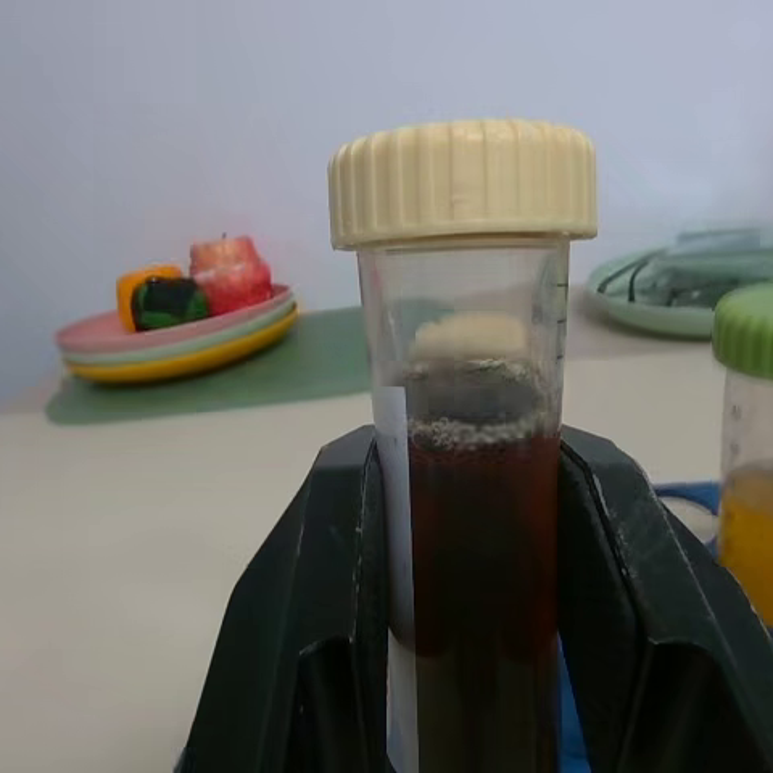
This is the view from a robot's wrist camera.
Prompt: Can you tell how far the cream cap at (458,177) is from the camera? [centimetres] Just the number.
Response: 6.9

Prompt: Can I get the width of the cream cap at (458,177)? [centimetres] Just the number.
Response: 1.2

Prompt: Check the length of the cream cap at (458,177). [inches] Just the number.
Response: 1.3

